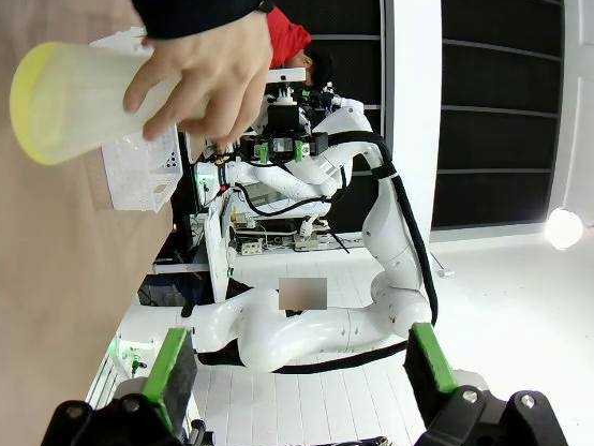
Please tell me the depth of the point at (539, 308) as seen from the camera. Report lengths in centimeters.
346.2 cm
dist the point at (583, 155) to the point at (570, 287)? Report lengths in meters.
1.752 m
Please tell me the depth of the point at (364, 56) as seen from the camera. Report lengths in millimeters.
4386 mm
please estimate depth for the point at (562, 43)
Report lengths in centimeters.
392.9 cm
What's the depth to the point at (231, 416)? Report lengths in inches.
109.6 in
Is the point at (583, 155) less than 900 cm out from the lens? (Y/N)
Y
